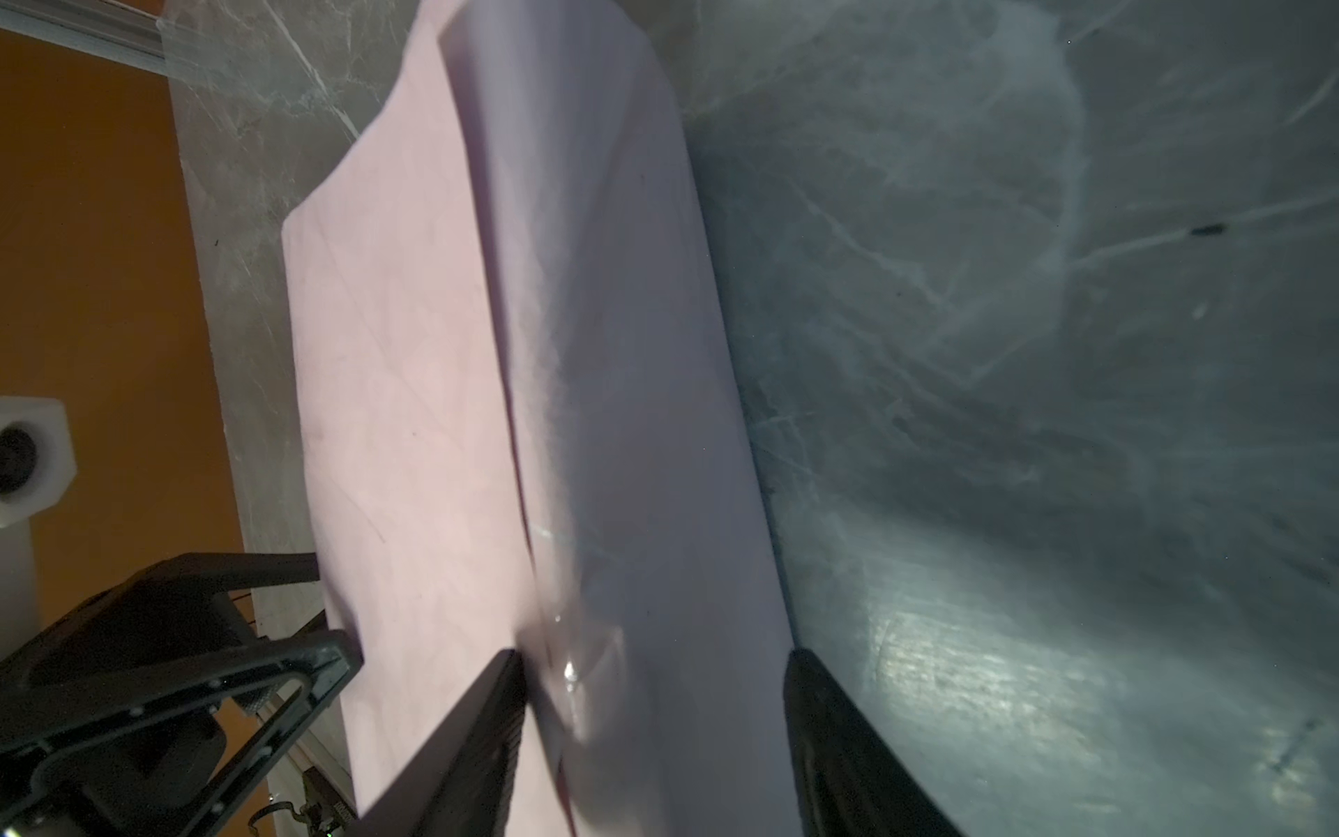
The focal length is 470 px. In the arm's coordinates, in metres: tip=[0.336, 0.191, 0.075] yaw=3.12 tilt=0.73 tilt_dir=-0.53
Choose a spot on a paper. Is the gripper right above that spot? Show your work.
Paper: at (537, 503)
Spot straight below the gripper: (650, 672)
Gap right in the picture ≈ -0.012 m
Gap up in the picture ≈ 0.036 m
Picture right, in the arm's axes = (cos(yaw), sin(yaw)) = (cos(3.12), sin(3.12)) = (-1.000, 0.022)
Picture up, in the arm's axes = (-sin(yaw), cos(yaw)) = (-0.022, -1.000)
Move = gap right × picture right + gap up × picture up = -0.012 × (-1.000, 0.022) + 0.036 × (-0.022, -1.000) = (0.011, -0.036) m
Target = tip + move = (0.336, 0.191) + (0.011, -0.036) = (0.347, 0.155) m
Length of the move = √(0.011² + (-0.036)²) = 0.038 m
Lined up (within 0.02 m)? 0.038 ≥ 0.02, so no
